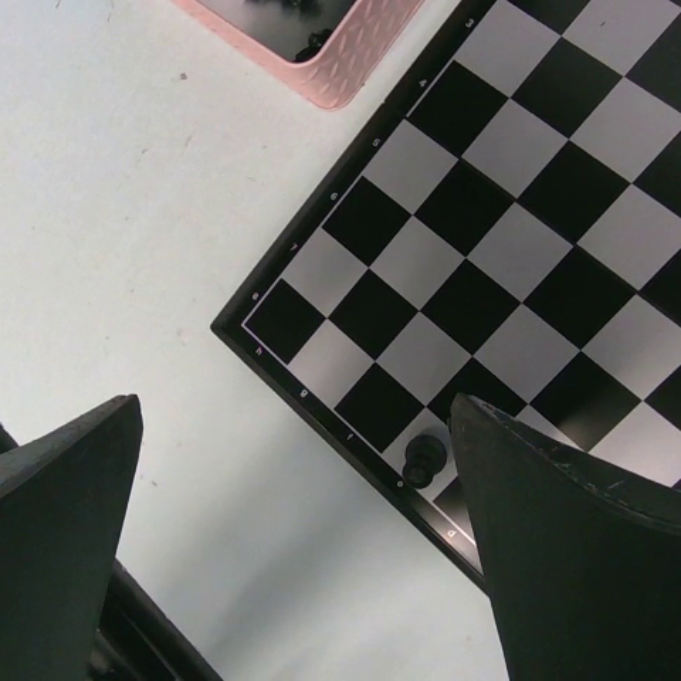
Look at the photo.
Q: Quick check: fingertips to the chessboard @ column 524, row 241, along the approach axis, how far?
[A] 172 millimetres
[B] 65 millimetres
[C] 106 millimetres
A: C
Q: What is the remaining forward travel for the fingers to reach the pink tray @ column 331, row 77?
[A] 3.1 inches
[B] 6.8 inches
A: B
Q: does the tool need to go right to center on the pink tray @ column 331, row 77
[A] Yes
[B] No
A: A
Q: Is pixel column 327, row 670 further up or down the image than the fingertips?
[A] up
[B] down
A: B
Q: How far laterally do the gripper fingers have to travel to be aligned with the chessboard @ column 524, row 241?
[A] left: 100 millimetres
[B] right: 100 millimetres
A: B
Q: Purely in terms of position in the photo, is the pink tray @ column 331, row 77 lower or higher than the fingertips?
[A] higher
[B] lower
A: A
